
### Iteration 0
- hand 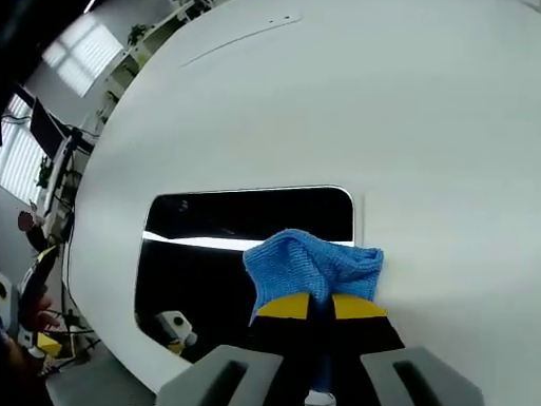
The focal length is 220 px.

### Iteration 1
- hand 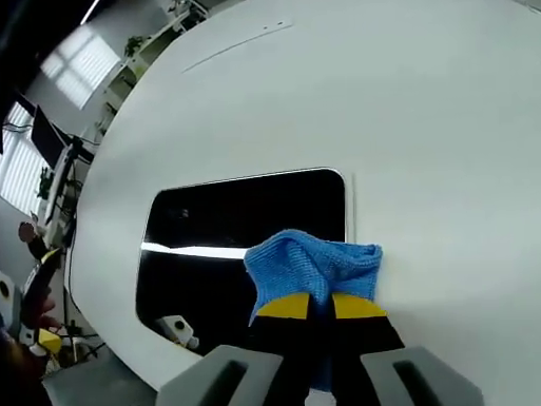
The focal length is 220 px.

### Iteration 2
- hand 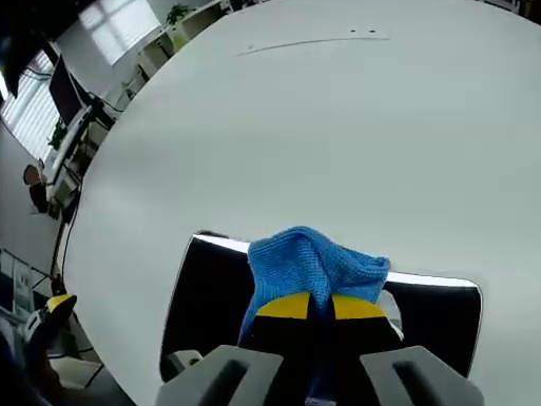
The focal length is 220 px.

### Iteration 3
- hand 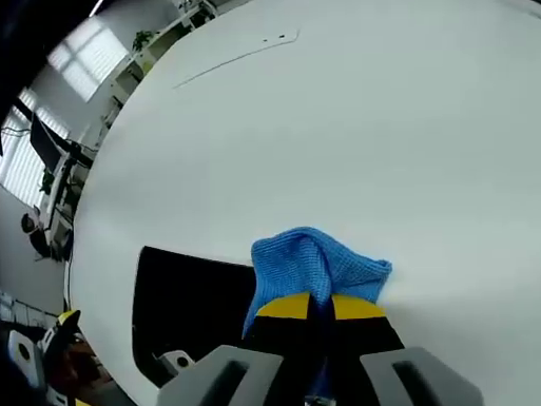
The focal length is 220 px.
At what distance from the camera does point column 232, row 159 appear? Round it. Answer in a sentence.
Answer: I'd say 9 inches.
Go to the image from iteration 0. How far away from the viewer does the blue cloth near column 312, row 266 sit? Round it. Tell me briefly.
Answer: Somewhere near 4 inches.
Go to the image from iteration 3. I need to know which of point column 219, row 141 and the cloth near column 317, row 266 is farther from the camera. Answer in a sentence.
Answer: Point column 219, row 141 is further.
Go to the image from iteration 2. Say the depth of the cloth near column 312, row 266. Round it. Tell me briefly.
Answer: Somewhere near 4 inches.
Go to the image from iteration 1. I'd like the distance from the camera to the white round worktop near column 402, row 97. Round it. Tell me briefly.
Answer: Roughly 6 inches from the viewpoint.
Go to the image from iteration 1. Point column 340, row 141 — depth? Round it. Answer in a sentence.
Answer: It's about 7 inches away.
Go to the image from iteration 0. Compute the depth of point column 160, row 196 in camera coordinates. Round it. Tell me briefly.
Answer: 9 inches, roughly.
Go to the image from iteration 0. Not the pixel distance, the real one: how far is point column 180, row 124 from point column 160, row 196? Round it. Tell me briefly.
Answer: Roughly 5 inches.
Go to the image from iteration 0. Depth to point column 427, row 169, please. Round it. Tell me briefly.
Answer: About 5 inches from the camera.
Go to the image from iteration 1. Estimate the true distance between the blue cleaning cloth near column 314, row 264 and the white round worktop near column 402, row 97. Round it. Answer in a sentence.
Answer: That's roughly 7 inches.
